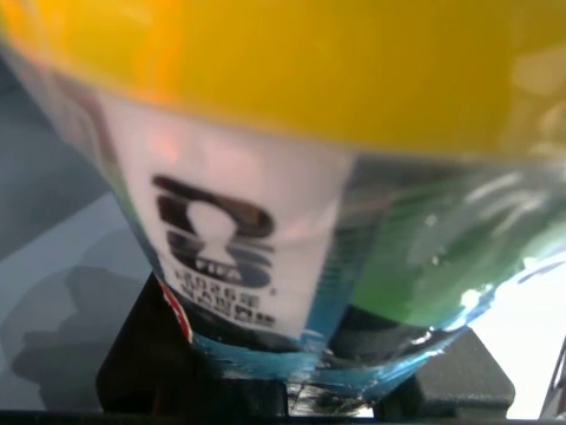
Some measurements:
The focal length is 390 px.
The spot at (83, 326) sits 23.2 cm from the camera.
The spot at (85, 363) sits 21.9 cm from the camera.
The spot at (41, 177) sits 29.2 cm from the camera.
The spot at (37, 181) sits 28.9 cm from the camera.
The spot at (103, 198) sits 29.5 cm from the camera.
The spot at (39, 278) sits 24.3 cm from the camera.
